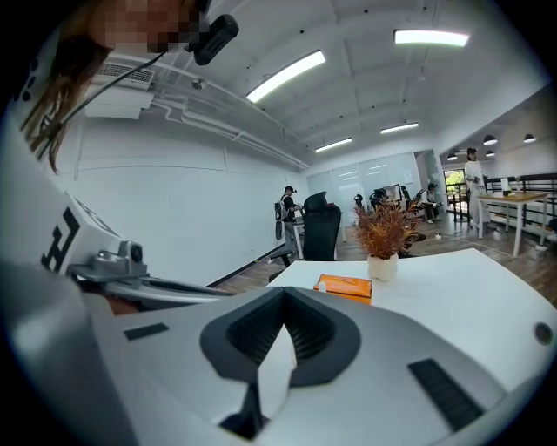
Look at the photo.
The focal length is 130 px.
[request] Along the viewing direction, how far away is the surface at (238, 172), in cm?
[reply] 279.4 cm
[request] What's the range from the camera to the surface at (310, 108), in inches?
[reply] 113.2 in
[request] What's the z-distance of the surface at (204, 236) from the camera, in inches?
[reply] 83.2 in
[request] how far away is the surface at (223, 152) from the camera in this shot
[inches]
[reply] 98.4 in
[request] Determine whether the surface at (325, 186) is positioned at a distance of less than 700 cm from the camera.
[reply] Yes
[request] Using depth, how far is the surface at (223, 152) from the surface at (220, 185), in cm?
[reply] 76.6 cm
